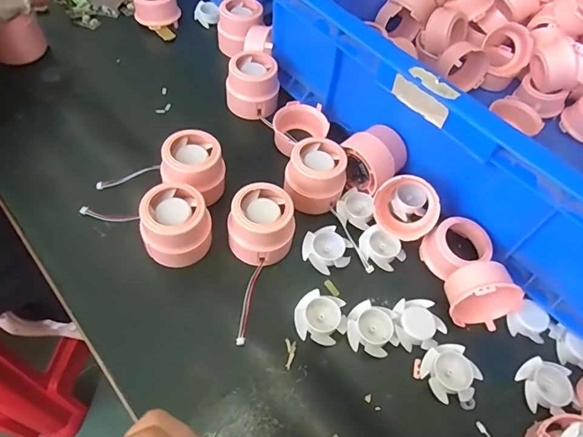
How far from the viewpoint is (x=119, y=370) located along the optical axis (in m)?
0.303

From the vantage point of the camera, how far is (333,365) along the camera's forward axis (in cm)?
31.8

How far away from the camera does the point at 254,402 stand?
29.7 centimetres

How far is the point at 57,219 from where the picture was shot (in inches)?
14.01

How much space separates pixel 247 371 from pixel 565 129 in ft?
1.375

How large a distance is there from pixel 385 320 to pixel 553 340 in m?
0.136

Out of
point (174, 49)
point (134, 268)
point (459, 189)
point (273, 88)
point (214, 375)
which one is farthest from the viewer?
point (174, 49)

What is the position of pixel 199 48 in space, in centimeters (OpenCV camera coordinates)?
(-10.8, -19.8, 50.1)

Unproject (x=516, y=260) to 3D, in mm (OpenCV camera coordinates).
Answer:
(186, 35, 355)

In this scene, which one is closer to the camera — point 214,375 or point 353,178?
point 214,375

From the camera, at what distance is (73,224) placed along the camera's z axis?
0.355m

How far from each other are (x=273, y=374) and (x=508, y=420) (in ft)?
0.562

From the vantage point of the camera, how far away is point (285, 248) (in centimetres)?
36.5

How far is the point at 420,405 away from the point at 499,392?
0.204ft

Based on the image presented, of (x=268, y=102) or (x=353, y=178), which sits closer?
(x=353, y=178)

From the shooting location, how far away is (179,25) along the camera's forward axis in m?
0.517

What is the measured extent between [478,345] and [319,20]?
0.987 ft

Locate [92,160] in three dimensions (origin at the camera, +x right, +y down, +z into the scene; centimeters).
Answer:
(-18.4, -5.4, 39.7)

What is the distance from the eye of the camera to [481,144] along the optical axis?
0.306 m

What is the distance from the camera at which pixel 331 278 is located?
35.9 centimetres

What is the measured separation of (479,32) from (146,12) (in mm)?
385

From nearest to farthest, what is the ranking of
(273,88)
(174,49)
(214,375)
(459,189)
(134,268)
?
(214,375) < (134,268) < (459,189) < (273,88) < (174,49)

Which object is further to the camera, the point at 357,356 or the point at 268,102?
the point at 268,102
